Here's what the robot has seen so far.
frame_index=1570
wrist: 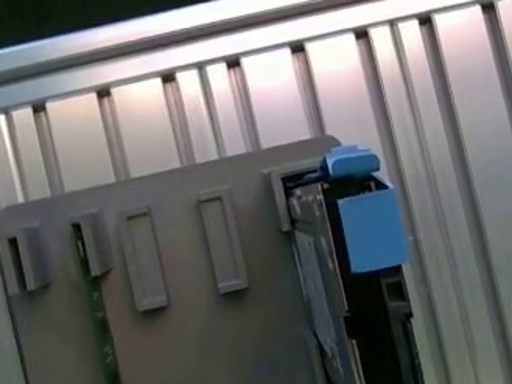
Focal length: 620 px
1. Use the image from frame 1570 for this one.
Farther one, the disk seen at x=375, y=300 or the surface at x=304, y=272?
The surface at x=304, y=272
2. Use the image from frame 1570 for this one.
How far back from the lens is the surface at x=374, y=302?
0.214 m
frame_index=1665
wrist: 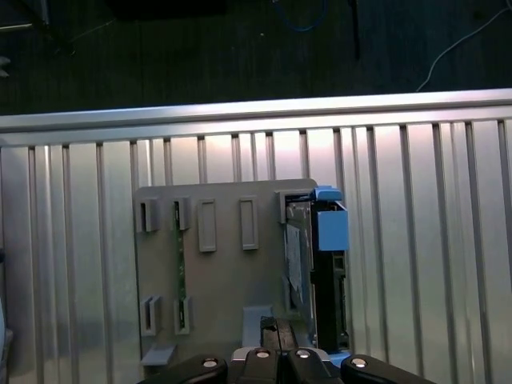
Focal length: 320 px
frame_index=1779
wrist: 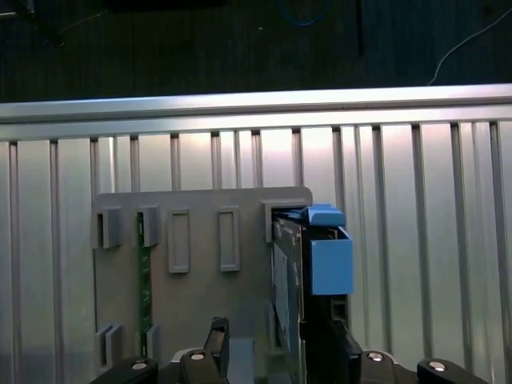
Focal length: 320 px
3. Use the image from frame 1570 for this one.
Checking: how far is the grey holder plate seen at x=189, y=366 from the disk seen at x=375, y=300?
0.173 m
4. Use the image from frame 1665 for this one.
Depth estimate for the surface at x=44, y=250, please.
0.358 m
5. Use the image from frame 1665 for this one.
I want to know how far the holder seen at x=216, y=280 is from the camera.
0.354 m
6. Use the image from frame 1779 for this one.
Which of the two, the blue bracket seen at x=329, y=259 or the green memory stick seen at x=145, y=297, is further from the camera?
The green memory stick
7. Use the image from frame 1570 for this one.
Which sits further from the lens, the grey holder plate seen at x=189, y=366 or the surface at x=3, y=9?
The surface at x=3, y=9
